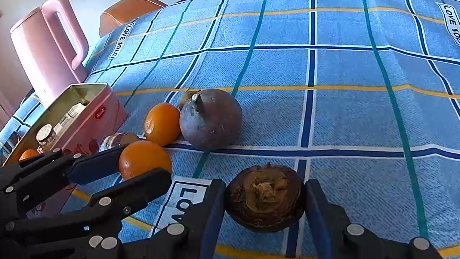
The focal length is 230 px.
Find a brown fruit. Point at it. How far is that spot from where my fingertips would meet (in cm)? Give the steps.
Where the fingertips would meet: pixel (265, 188), depth ≈ 12.9 cm
Brown fruit: pixel (265, 196), depth ≈ 10.5 cm
Forward = object depth − fingertip depth = 10.5 − 12.9 = -2.4 cm
Right of the fingertips ≈ 0.0 cm
Down from the fingertips ≈ -0.3 cm
Distance = √(forward² + right² + down²) = √((-2.4)² + 0.0² + (-0.3)²) = 2.4 cm
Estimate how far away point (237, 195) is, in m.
0.11
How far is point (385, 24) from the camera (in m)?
0.26
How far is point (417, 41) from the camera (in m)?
0.24
